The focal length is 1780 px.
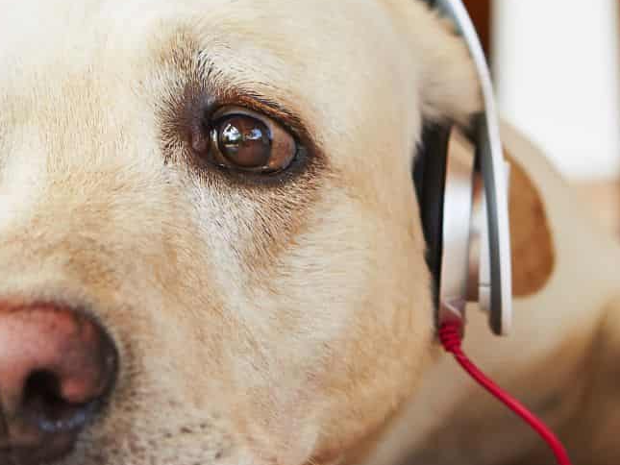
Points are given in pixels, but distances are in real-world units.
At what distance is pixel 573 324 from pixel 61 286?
2.78ft

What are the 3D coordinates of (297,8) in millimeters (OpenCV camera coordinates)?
(-10, -179, 1418)

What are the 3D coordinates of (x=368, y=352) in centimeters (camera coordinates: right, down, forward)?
(5, 9, 140)

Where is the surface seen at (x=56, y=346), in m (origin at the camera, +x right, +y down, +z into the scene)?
(-0.15, 0.07, 1.04)

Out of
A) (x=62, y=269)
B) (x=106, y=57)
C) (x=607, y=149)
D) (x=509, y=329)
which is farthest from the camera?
(x=607, y=149)

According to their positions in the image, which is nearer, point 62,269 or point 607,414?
point 62,269

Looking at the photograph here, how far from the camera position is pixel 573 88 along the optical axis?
537 centimetres

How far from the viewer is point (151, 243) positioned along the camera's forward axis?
1.21 metres

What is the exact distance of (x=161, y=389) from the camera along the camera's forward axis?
1109 millimetres

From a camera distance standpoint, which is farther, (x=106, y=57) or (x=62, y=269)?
(x=106, y=57)

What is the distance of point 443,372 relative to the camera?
166 centimetres

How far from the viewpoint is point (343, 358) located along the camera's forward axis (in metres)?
1.37

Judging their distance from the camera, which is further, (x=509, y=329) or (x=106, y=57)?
(x=509, y=329)

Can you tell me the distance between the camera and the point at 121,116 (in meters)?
1.31

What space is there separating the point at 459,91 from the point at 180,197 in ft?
1.16

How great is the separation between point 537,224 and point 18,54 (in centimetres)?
52

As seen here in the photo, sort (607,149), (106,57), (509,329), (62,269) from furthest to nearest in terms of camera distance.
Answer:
(607,149), (509,329), (106,57), (62,269)

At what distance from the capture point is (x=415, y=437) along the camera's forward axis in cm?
169

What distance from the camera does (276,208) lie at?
52.7 inches

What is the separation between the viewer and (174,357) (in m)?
1.13

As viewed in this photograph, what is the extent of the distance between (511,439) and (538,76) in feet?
12.5

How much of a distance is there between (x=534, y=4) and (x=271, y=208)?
4351 mm

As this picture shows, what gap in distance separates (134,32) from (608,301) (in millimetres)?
752
